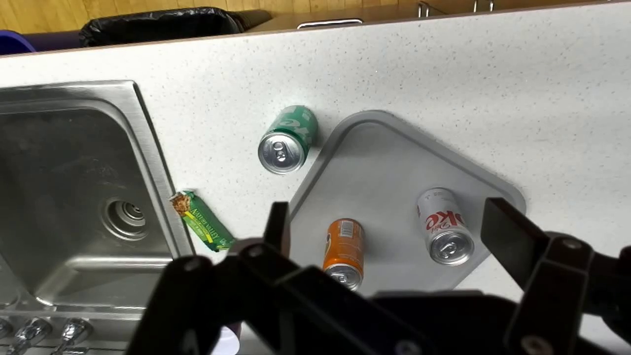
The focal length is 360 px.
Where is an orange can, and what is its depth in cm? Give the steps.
Pixel: (345, 244)
Edge pixels: (324, 253), (363, 254)
Size in the image = √((363 - 324)² + (254 - 253)²) = 39 px
Actual size ≈ 5.6 cm
Depth = focal length · actual size / size in the image = 360 · 5.6 / 39 = 51.7 cm
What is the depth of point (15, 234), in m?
0.70
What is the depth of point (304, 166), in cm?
53.1
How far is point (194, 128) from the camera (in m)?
0.52
